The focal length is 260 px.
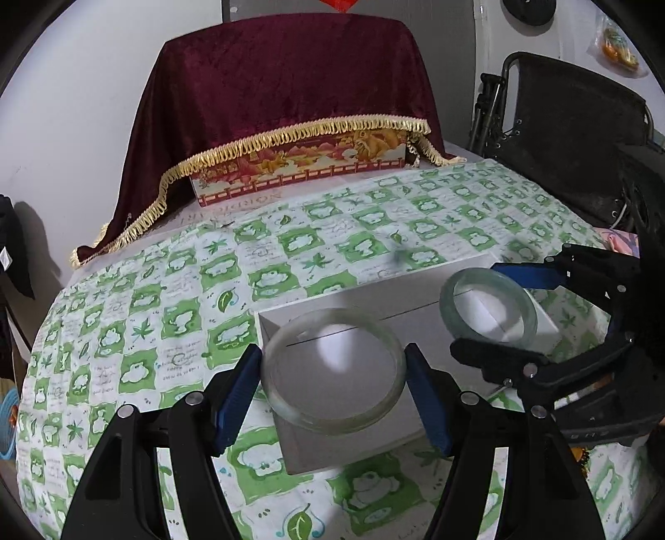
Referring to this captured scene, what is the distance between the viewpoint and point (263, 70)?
27.1 centimetres

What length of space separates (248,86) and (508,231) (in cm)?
42.2

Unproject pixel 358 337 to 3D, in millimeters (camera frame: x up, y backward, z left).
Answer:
(-39, -177, -18)

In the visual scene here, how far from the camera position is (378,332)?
124 mm

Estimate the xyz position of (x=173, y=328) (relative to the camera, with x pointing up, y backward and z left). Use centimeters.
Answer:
(-4.1, -19.3, 14.1)

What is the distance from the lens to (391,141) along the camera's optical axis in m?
0.417

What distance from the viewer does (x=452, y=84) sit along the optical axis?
0.568 metres

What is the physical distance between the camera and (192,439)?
5.4 centimetres

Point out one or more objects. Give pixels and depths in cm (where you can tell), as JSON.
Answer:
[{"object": "green-patterned cloth", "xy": [165, 291], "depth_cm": 22.9}, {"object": "white box", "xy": [415, 327], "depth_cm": 18.5}, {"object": "clear bangle", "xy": [274, 374]}]

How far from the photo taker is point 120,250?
0.317 metres

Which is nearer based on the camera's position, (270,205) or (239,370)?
(239,370)

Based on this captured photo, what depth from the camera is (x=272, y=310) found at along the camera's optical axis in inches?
5.90

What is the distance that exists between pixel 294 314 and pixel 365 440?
0.089 meters

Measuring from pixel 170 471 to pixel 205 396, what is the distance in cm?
10.7

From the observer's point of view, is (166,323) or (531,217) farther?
(531,217)

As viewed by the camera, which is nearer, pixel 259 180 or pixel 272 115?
pixel 272 115

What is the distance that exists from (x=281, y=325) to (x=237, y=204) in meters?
0.303

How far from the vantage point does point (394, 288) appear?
6.64 inches
